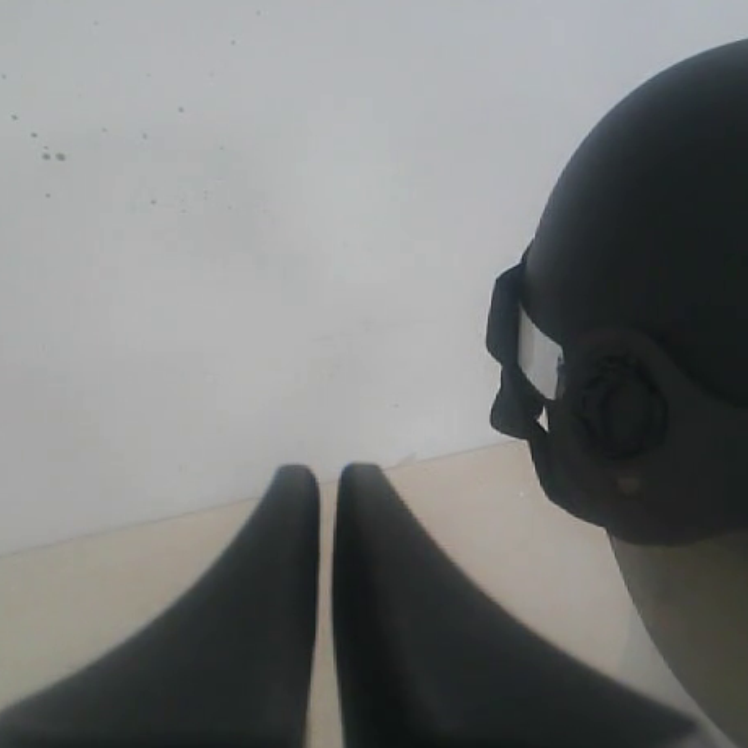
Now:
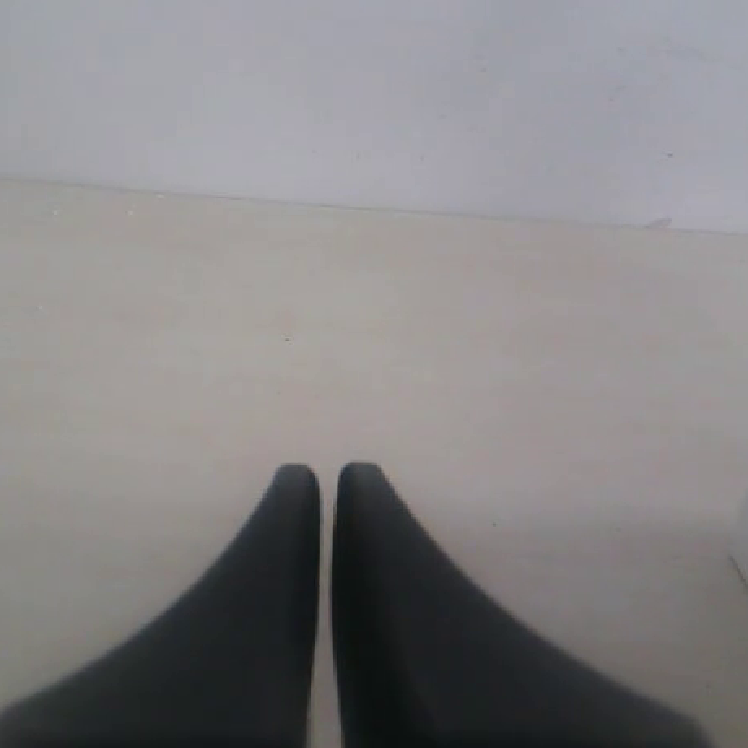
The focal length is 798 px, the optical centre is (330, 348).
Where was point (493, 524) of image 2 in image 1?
out of view
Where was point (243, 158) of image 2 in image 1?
[4, 527]
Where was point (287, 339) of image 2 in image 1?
hidden
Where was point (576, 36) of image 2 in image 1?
[292, 347]
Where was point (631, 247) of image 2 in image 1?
hidden
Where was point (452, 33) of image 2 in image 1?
[183, 371]
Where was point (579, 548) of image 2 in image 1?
out of view
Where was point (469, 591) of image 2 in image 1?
on the gripper
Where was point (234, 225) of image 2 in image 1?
[8, 598]
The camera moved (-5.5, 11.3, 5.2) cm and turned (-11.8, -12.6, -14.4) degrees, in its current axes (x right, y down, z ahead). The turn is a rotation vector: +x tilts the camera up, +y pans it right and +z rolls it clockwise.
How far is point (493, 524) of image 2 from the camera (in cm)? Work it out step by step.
In image 1: out of view, so can't triangulate
Depth ~ 39.3 cm
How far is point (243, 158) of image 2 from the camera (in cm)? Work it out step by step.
In image 1: (4, 527)
Lens distortion: small
Corrected for the turn = (4, 527) rotated by (11.8, 12.6, 14.4) degrees = (186, 296)
Parallax in y = 296 - 158 = 138 px
Pixels from centre = 296 - 348 = -52 px
Depth = (focal length * move down - pixels from centre * move ahead) / parallax = (798 * 11.3 - (-52) * 5.2) / 138 = (9017.4 - (-270.4)) / 138 = 9287.8 / 138 = 67.3 cm
